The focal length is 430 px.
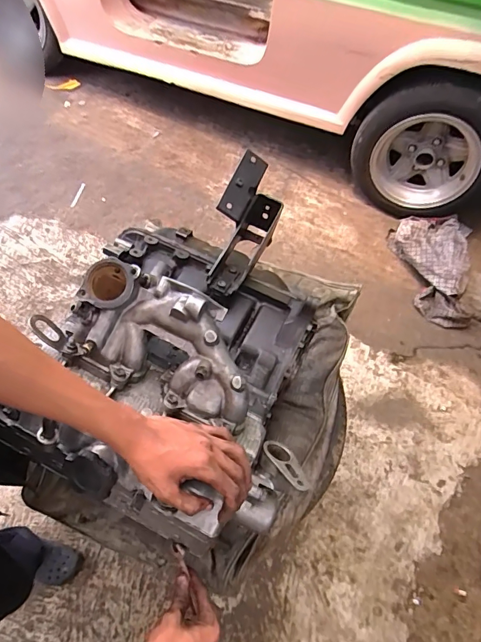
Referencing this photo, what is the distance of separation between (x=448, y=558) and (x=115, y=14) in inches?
84.66

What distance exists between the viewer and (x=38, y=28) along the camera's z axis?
1.866m

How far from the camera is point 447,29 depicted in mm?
1324

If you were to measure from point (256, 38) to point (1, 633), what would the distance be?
81.29 inches

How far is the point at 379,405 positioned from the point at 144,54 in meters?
1.567

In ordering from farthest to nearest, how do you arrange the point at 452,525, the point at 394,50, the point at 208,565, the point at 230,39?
the point at 230,39
the point at 394,50
the point at 452,525
the point at 208,565

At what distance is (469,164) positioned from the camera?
157.7 centimetres

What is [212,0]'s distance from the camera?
1667 millimetres

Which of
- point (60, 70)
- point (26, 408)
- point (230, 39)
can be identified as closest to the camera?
point (26, 408)

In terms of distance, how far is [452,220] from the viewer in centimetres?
167.7

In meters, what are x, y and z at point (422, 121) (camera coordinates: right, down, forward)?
(0.579, -0.642, 1.543)

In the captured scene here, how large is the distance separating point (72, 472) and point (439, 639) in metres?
1.122

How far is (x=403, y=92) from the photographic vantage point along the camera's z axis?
4.903ft

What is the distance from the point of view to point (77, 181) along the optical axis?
1675mm

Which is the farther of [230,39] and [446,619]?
[230,39]

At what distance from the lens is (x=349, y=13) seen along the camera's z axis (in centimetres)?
140.3

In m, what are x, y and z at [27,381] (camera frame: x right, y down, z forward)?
(-0.191, 0.054, 0.355)

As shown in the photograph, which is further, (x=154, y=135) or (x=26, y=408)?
(x=154, y=135)

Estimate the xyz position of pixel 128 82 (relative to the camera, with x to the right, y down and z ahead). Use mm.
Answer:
(-519, -1060, 1945)

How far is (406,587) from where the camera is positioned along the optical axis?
1144mm

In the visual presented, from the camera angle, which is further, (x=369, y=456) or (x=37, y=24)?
(x=37, y=24)

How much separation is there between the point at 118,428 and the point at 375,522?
1.054 m

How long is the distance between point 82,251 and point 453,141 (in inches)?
52.04
